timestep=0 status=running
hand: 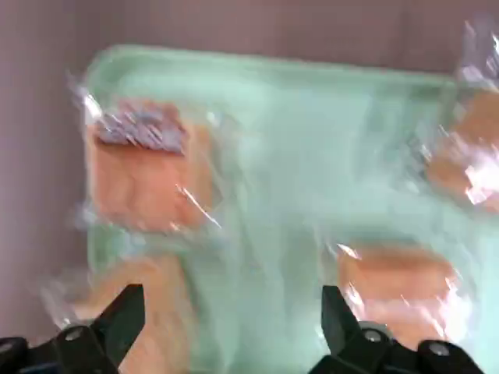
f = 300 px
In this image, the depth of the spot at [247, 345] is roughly 27.2 cm.
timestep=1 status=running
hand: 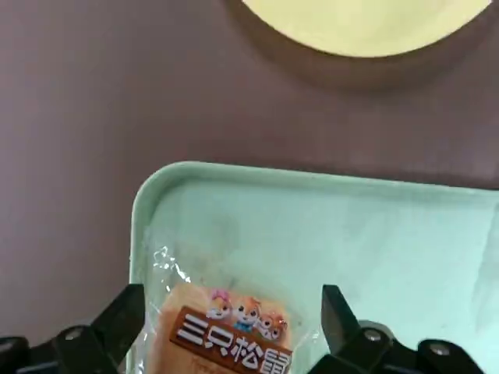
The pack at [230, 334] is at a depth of 14.5 cm.
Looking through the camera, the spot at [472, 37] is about 18.0 cm away.
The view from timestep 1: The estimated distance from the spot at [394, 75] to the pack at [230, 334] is 17.4 cm.
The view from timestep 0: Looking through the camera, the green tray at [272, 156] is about 23.3 cm away.
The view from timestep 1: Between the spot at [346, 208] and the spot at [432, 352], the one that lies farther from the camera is the spot at [346, 208].
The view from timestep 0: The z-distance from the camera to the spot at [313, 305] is 26.0 cm.
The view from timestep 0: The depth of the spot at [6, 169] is 24.8 cm.
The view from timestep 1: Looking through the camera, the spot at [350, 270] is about 19.5 cm away.
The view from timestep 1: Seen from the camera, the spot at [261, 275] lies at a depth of 19.4 cm.
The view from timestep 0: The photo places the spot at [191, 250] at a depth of 25.4 cm.
